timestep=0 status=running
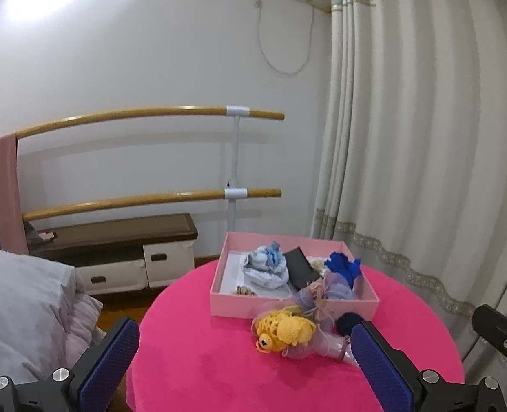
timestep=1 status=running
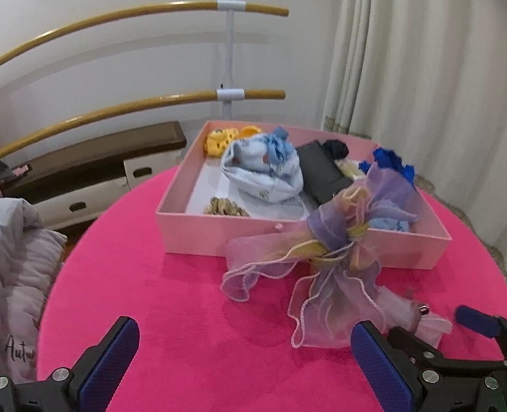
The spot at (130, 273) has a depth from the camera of 8.6 inches.
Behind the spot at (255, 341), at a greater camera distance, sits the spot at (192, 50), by 38.8 inches.
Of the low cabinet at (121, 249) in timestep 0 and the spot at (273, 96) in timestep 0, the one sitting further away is the spot at (273, 96) in timestep 0.
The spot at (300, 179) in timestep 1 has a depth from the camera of 10.4 inches.
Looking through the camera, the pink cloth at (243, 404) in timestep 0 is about 9.7 inches away.
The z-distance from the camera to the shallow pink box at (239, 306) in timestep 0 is 16.1 inches.
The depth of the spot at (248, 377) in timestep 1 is 5.9 inches.
